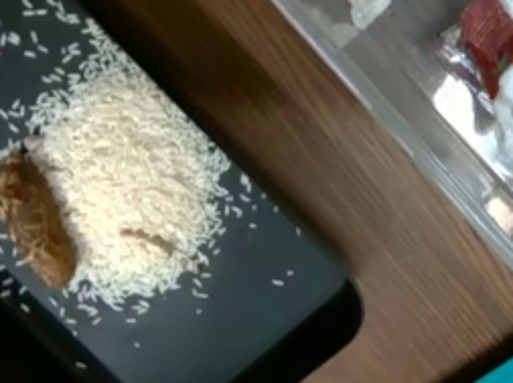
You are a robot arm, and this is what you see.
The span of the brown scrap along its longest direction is 73 millimetres.
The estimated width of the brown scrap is 27 millimetres.
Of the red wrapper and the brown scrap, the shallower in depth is the red wrapper.
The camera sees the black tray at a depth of 363 millimetres.
